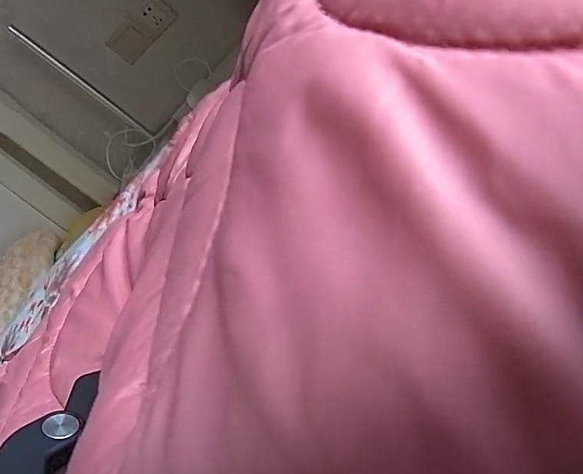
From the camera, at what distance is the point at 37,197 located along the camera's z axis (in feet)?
3.672

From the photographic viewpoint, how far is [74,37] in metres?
0.973

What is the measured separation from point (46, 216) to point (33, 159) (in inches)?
6.57

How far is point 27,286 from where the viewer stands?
3.247ft

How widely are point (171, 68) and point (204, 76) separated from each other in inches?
3.42

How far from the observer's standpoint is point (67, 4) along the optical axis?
0.927 m

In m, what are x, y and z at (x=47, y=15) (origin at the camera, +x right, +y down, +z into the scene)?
(-0.565, -0.538, 0.924)

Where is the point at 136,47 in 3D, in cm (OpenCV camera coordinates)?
(-36.3, -46.6, 103.2)

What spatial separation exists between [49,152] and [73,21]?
34.3cm

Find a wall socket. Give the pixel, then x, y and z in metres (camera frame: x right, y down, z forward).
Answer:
[141, 22], at (-0.344, -0.520, 1.005)

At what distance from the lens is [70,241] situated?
1.106m

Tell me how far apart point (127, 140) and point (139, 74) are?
0.176 metres

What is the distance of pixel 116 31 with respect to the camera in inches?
39.31

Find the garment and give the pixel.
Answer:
(420,292)

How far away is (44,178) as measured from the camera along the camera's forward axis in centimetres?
110.9

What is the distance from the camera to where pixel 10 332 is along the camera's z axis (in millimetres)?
531
